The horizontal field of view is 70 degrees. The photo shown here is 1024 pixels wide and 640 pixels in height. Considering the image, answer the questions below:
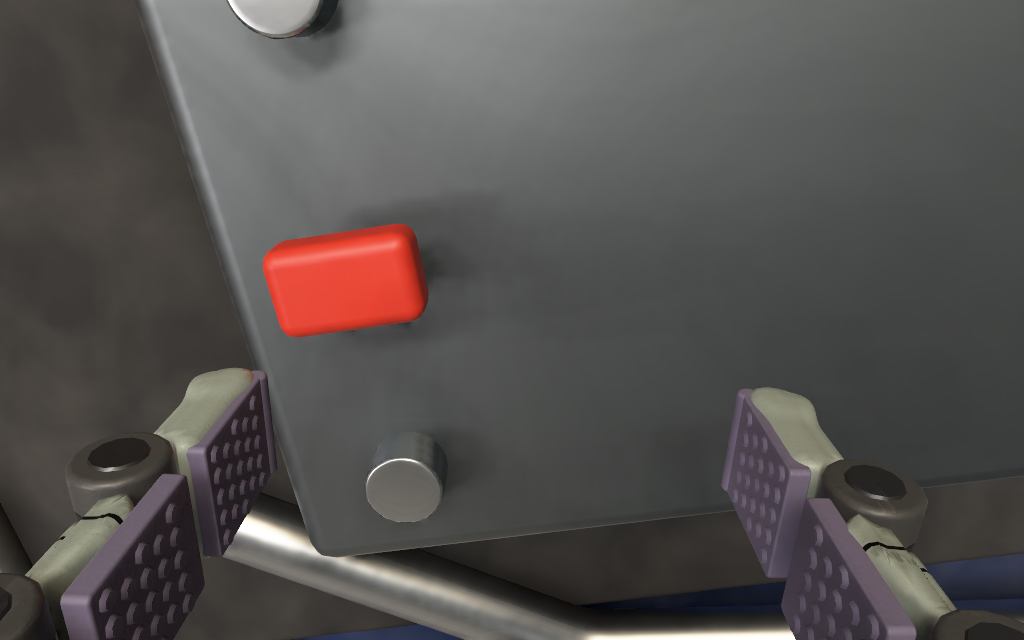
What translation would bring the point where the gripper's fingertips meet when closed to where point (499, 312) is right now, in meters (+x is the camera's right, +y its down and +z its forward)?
(-0.001, -0.026, 0.058)

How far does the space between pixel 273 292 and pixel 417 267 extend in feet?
0.109

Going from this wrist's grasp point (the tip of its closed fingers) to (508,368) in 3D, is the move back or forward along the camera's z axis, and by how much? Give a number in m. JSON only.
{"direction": "forward", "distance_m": 0.064}

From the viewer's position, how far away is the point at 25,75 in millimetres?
217

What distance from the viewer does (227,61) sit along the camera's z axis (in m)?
0.173

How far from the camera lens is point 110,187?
22.9 centimetres

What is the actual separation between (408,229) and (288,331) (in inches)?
1.45

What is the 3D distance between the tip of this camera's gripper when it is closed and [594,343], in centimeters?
6.8

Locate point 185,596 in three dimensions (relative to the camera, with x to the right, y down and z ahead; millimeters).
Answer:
(-50, 42, 110)

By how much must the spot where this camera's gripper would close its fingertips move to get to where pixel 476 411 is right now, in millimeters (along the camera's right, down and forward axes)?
(-8, 2, 70)

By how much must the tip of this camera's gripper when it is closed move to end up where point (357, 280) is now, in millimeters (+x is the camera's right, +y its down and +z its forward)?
(-32, -33, 25)

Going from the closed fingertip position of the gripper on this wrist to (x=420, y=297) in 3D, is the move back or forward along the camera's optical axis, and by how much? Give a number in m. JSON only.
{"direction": "forward", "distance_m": 0.029}

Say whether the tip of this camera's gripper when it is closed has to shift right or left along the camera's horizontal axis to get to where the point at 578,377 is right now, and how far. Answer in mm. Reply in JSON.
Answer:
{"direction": "right", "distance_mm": 21}

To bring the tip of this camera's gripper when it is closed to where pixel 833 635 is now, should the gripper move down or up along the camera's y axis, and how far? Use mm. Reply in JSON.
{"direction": "down", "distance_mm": 19}

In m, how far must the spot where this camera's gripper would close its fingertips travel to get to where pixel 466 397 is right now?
0.069

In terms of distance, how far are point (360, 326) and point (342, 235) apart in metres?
0.021

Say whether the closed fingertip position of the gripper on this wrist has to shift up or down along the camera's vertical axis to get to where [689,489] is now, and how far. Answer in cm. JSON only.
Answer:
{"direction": "down", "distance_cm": 2.6}

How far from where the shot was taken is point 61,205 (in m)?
0.232

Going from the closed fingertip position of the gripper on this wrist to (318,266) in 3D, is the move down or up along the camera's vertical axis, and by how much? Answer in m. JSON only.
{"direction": "up", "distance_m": 0.036}

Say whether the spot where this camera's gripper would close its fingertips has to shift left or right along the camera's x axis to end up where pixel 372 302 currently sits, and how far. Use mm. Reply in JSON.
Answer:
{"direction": "left", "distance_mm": 29}
